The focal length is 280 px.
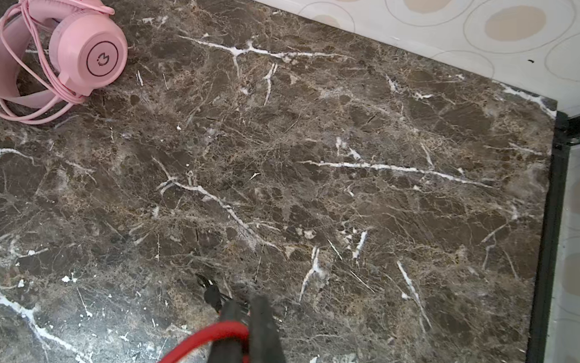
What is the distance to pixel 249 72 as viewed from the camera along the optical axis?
0.439 m

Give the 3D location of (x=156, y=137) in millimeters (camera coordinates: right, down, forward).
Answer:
(-206, -64, 407)

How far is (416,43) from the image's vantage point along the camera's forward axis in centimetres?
46.6

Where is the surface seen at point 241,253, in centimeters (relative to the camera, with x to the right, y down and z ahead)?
(-7.1, 9.3, 40.4)

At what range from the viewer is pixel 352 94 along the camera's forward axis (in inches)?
17.97

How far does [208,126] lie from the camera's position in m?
0.420

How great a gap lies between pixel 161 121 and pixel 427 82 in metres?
0.422

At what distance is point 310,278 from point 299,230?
60 mm

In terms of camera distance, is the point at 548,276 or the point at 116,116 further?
the point at 548,276

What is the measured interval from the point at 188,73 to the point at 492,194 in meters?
0.484

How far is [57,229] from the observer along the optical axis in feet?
1.219

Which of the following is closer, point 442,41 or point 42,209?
point 42,209

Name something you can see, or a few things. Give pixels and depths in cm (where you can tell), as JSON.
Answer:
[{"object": "red cable", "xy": [226, 325]}, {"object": "pink headset", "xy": [51, 50], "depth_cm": 31.7}]

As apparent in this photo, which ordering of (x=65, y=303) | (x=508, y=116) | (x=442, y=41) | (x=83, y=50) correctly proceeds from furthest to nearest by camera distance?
(x=508, y=116)
(x=442, y=41)
(x=65, y=303)
(x=83, y=50)

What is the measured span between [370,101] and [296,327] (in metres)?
0.325

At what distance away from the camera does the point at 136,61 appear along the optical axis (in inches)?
16.38

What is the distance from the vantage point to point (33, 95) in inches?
13.34

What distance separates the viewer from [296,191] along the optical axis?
1.395 feet
